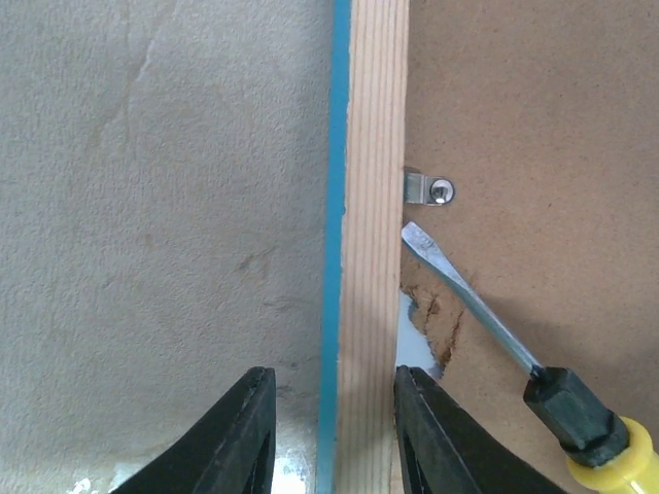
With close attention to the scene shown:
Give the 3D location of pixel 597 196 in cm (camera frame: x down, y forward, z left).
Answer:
(-1.5, 11.7, -7.8)

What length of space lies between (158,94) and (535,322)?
0.392 ft

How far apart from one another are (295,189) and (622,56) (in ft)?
0.346

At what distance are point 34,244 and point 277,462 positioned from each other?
3.29 inches

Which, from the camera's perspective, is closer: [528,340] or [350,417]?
[350,417]

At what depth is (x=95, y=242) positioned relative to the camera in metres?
0.100

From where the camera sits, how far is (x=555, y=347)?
114mm

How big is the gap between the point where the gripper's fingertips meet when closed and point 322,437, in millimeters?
18

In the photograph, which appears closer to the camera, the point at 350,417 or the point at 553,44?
the point at 350,417

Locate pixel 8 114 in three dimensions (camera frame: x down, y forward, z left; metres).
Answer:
(-0.032, 0.095, 0.077)

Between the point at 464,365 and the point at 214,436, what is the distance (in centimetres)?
7.2

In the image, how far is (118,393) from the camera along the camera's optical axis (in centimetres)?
10.1

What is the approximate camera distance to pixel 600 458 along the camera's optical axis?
0.279 feet

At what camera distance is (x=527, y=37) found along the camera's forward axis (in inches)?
4.43

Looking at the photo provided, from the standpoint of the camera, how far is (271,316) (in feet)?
0.357

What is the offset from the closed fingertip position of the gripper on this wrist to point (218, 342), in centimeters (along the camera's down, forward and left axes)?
(-0.9, 1.1, 3.1)

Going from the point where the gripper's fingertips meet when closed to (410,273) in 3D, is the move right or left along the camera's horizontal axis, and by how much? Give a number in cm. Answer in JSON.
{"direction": "right", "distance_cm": 2.0}

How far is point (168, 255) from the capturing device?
10.3 cm

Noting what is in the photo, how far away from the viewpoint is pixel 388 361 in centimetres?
9.4

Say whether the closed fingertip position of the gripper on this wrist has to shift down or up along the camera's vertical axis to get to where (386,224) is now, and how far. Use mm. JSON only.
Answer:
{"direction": "up", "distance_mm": 39}

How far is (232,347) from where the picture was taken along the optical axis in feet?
0.350

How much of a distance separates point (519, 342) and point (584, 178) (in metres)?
0.051

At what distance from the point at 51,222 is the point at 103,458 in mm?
60

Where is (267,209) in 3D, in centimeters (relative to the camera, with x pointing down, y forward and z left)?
(-1.0, 10.8, 1.7)
